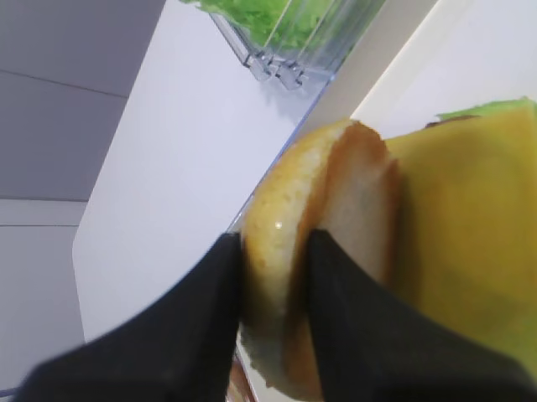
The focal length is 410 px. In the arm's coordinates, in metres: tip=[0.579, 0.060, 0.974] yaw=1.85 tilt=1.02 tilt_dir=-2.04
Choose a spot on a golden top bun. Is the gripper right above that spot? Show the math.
Golden top bun: pixel (289, 209)
Going straight down, the gripper lands at: (425, 277)
Gap right in the picture ≈ 0.014 m (as if seen from straight overhead; perspective puts the point's pixel left of the landing spot)
Gap up in the picture ≈ 0.017 m
Picture right, in the arm's axes = (cos(yaw), sin(yaw)) = (cos(1.85), sin(1.85)) = (-0.276, 0.961)
Picture up, in the arm's axes = (-sin(yaw), cos(yaw)) = (-0.961, -0.276)
Move = gap right × picture right + gap up × picture up = 0.014 × (-0.276, 0.961) + 0.017 × (-0.961, -0.276) = (-0.020, 0.009) m
Target = tip + move = (0.579, 0.060) + (-0.020, 0.009) = (0.559, 0.069) m
Distance to move = √((-0.020)² + 0.009²) = 0.022 m
Lined up (within 0.02 m)? 0.022 ≥ 0.02, so no
